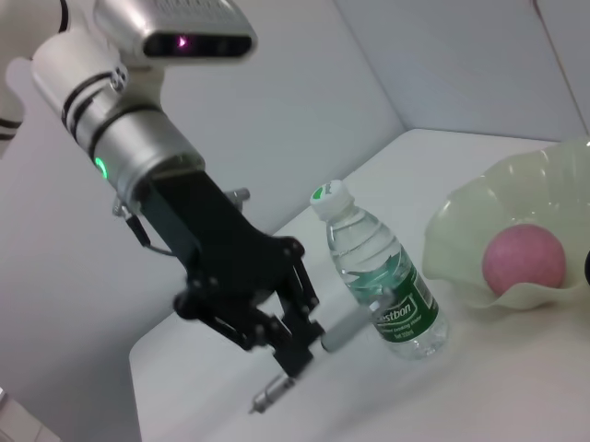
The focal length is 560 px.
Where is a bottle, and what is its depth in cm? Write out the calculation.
Position in the image: (371, 261)
Edge pixels: (322, 186), (431, 353)
Apparent size = √((431 - 322)² + (353 - 186)²) = 199 px
Real size ≈ 17.9 cm
Distance = focal length × real size / apparent size = 560 × 17.9 / 199 = 50.4 cm
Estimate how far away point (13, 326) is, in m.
0.830
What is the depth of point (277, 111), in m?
0.899
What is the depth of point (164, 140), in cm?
37.8
